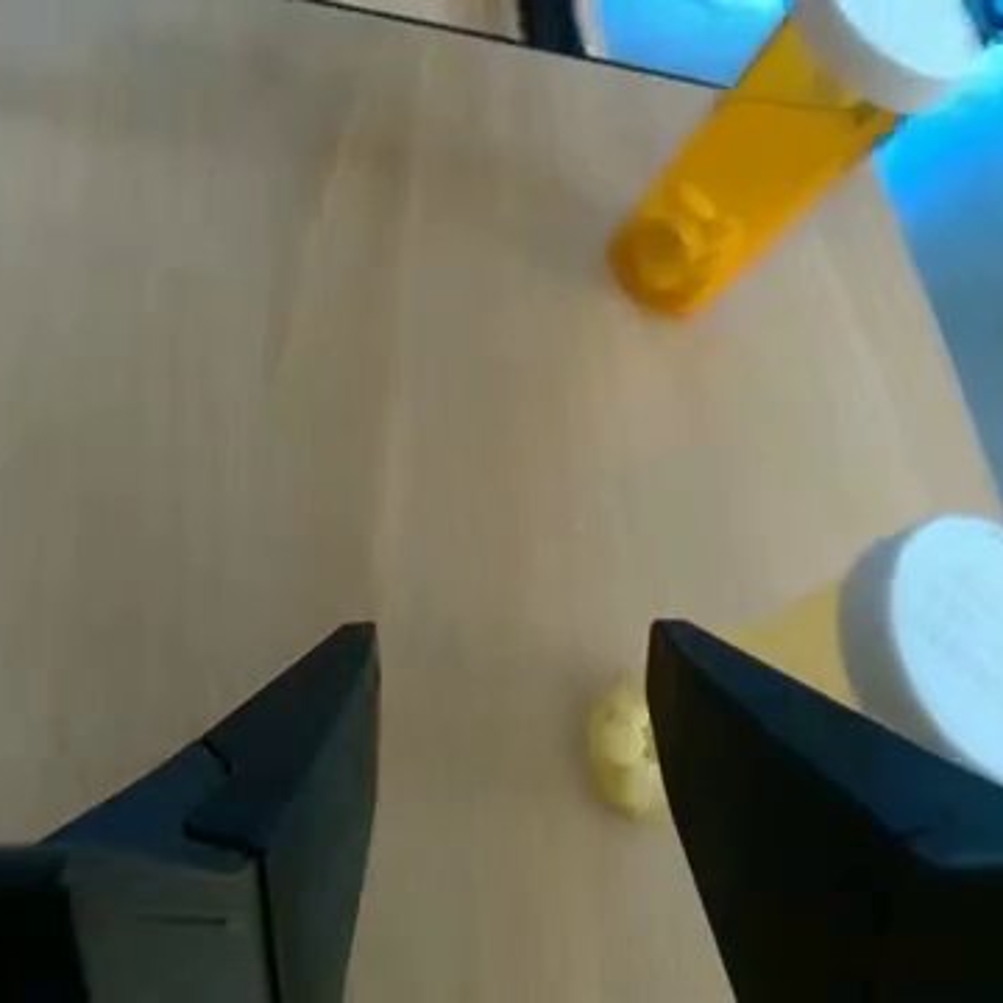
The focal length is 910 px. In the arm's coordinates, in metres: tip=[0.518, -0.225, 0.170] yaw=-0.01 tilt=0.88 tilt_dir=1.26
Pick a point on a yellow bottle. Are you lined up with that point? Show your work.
Yellow bottle: pixel (929, 683)
Spot straight below the gripper: (462, 704)
Offset right in the image ≈ 0.019 m
Offset up in the image ≈ -0.011 m, ignoring height (the point only appears above the landing spot because of the viewpoint)
Image right, in the arm's axes = (cos(yaw), sin(yaw)) = (cos(-0.01), sin(-0.01)) = (1.000, -0.010)
Image up, in the arm's axes = (-sin(yaw), cos(yaw)) = (0.010, 1.000)
Move = offset right * image right + offset up * image up = 0.019 * (1.000, -0.010) + (-0.011) * (0.010, 1.000) = (0.019, -0.011) m
Goal = tip + move = (0.518, -0.225) + (0.019, -0.011) = (0.537, -0.236) m
Length of the move = sqrt(0.019^2 + (-0.011)^2) = 0.022 m
Lined up (within 0.02 m)? 0.022 >= 0.02, so no
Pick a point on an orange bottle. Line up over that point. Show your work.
Orange bottle: pixel (759, 154)
Spot straight below the gripper: (462, 704)
Offset right in the image ≈ 0.034 m
Offset up in the image ≈ 0.080 m
Image right, in the arm's axes = (cos(yaw), sin(yaw)) = (cos(-0.01), sin(-0.01)) = (1.000, -0.010)
Image up, in the arm's axes = (-sin(yaw), cos(yaw)) = (0.010, 1.000)
Move = offset right * image right + offset up * image up = 0.034 * (1.000, -0.010) + 0.080 * (0.010, 1.000) = (0.035, 0.080) m
Goal = tip + move = (0.518, -0.225) + (0.035, 0.080) = (0.553, -0.145) m
Length of the move = sqrt(0.035^2 + 0.080^2) = 0.087 m
Lined up to begin with (within 0.02 m)? 0.087 >= 0.02, so no
